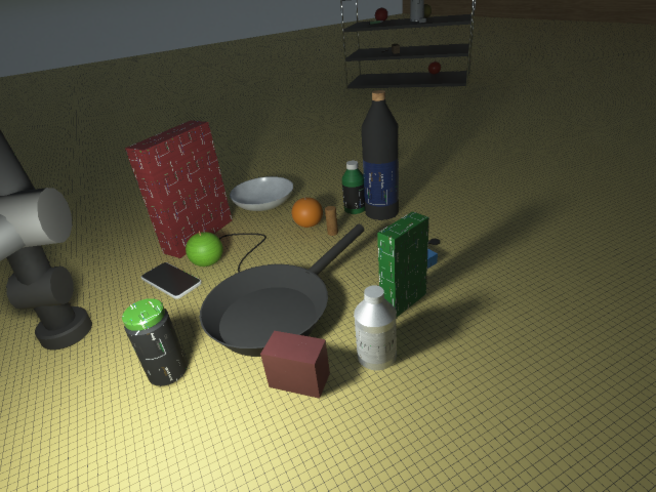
Measured from the camera, the cylinder at (331, 220) is 104.0 centimeters away.
Depth-wise, the box at (404, 260) exceeds the block at (296, 364) by 11.1 centimeters.
The distance between the lens and the jar at (155, 341) is 65.5 centimeters.
The z-distance from the camera to the surface at (317, 309) is 82.2 centimeters.
Comparing the surface at (373, 51) with the surface at (206, 357), the nearer to the camera is the surface at (206, 357).
The estimated depth of the surface at (118, 240) from the camera is 114.7 centimeters.
From the lens, the surface at (353, 183) is about 109.9 centimeters away.
Along the camera's viewing axis, the surface at (362, 283) is 89.2 centimeters out.
